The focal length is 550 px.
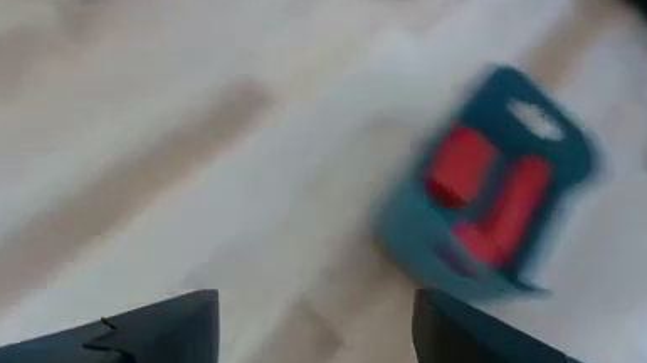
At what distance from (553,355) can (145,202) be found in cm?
24.9

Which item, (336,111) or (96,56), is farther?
(336,111)

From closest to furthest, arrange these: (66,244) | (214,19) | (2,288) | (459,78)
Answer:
(2,288) → (66,244) → (214,19) → (459,78)

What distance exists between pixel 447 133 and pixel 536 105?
62mm

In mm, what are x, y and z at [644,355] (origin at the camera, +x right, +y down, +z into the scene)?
(231, 127, 409)

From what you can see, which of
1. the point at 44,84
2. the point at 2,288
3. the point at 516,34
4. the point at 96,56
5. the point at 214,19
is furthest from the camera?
the point at 516,34

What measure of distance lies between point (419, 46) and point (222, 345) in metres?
0.291

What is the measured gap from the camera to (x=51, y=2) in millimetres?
319

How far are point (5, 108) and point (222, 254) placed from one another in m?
0.140

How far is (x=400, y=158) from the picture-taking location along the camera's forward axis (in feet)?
1.275

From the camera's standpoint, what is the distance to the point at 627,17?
2.056ft

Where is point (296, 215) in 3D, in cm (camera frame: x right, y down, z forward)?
(-1.7, 2.1, 32.9)

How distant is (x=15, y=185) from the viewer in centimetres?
26.2

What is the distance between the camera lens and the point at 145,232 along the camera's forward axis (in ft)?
0.925

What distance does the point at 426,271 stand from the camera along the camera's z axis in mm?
331

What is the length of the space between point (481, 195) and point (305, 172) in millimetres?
132

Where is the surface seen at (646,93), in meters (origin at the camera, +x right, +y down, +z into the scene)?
(0.314, -0.085, 0.573)

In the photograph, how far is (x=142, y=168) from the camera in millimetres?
298

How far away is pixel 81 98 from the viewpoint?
30.0 centimetres

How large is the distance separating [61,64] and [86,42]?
23 mm

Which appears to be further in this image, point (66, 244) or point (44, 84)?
point (44, 84)

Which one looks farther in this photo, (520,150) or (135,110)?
(520,150)

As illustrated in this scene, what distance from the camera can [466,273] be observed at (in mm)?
309
